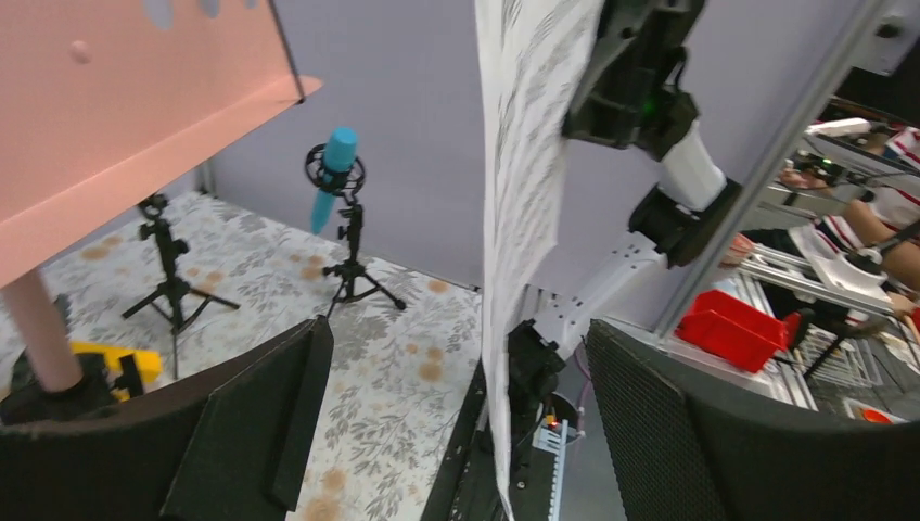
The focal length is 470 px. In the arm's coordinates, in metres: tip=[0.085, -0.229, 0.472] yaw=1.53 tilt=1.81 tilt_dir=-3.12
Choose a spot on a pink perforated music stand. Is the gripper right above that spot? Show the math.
Pink perforated music stand: at (132, 97)
Going straight down, the gripper lands: below the picture
Offset right in the picture ≈ -0.160 m
Offset up in the picture ≈ 0.115 m
Picture right, in the arm's axes = (cos(yaw), sin(yaw)) = (cos(1.53), sin(1.53)) = (0.041, 0.999)
Picture up, in the arm's axes = (-sin(yaw), cos(yaw)) = (-0.999, 0.041)
Move = offset right · picture right + offset up · picture up = -0.160 · (0.041, 0.999) + 0.115 · (-0.999, 0.041) = (-0.121, -0.155) m
Goal = tip + move = (0.085, -0.229) + (-0.121, -0.155) = (-0.036, -0.384) m
Length of the move = √((-0.121)² + (-0.155)²) = 0.197 m
Lined up (within 0.02 m)? 0.197 ≥ 0.02, so no
